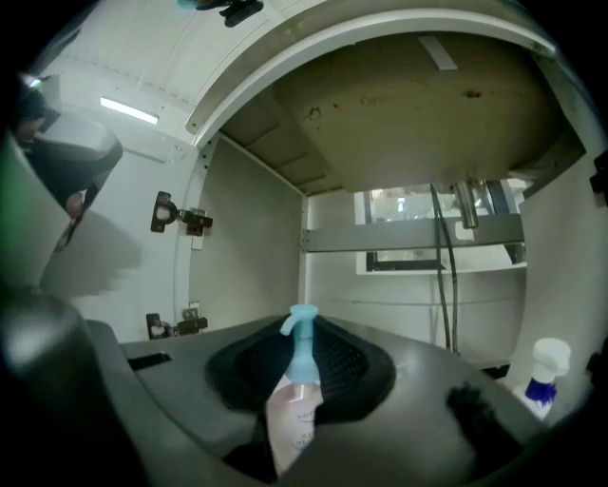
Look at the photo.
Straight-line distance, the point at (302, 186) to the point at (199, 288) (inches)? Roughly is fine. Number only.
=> 18
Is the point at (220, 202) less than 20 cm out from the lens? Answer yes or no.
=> No.
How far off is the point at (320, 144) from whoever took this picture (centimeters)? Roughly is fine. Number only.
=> 21
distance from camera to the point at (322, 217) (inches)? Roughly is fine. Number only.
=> 22
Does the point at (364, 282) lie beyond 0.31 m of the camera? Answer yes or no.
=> Yes.
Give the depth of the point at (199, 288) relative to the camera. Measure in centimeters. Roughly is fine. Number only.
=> 22
